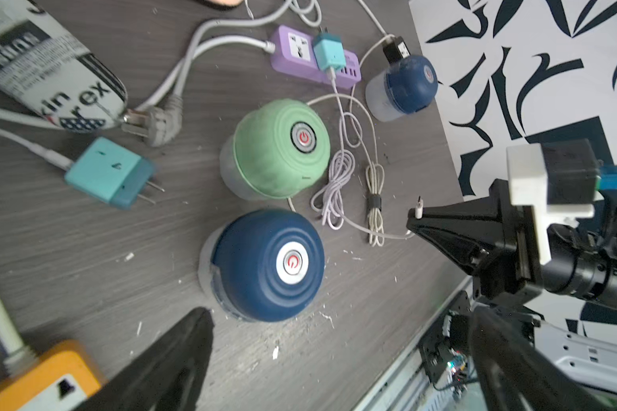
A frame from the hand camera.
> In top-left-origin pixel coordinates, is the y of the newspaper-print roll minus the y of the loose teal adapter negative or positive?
negative
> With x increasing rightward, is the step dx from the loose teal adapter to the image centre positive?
yes
